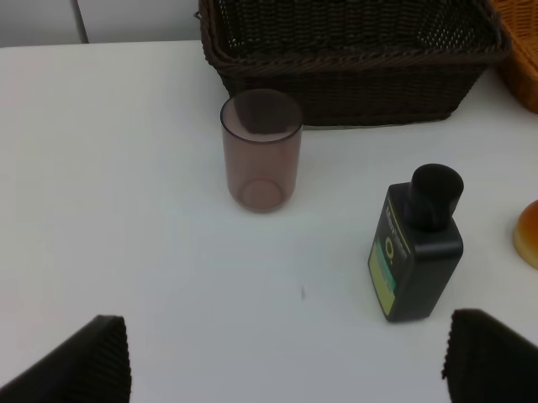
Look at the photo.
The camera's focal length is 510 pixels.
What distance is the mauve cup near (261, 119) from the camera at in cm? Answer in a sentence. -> The picture puts the mauve cup near (261, 119) at a depth of 43.8 cm.
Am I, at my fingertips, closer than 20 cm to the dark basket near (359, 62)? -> no
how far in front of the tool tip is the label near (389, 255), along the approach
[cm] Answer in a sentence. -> In the gripper's forward direction, the gap from the tips to the label near (389, 255) measures 22.8 cm.
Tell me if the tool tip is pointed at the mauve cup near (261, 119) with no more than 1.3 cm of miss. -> no
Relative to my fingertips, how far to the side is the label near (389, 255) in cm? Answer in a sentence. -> Relative to the jaws, the side-to-side position of the label near (389, 255) is 8.4 cm to the right.
